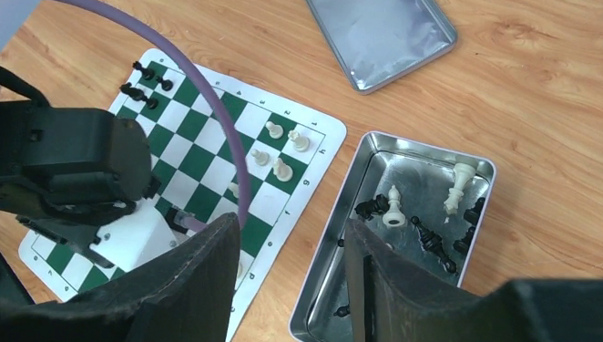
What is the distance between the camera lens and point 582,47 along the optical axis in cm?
36.0

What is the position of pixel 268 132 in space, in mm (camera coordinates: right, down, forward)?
(-38, -43, 445)

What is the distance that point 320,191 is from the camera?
401 millimetres

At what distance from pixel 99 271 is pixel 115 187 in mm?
270

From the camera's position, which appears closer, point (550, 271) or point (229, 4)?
point (550, 271)

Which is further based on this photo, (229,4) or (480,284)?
(229,4)

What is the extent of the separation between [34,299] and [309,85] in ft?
1.41

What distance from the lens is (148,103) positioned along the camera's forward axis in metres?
0.52

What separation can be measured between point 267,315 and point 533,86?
0.33 m

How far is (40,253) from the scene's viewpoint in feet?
1.65

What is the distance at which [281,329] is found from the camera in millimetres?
366

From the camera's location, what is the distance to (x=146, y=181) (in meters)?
0.28

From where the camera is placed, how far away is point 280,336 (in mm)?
365

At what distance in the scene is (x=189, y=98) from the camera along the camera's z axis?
1.654ft

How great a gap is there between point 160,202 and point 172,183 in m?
0.03

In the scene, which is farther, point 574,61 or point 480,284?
point 574,61

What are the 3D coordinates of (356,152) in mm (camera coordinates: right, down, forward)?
(49, -16, 348)

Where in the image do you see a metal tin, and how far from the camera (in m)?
(323,261), 0.347 m
